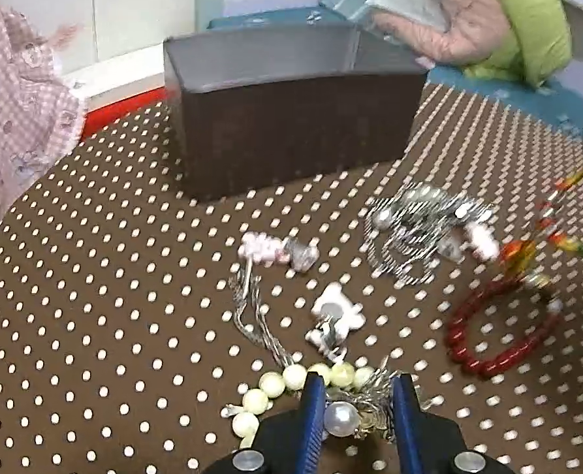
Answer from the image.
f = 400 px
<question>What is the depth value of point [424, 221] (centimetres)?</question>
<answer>approx. 21.0 cm</answer>
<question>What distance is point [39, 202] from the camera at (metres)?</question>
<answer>approx. 0.218 m</answer>
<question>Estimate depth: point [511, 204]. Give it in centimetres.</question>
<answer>approx. 23.8 cm</answer>
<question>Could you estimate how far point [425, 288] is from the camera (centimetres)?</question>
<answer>approx. 18.5 cm</answer>
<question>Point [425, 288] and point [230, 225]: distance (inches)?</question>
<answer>approx. 4.1 in</answer>
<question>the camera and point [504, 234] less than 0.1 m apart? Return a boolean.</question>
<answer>false</answer>
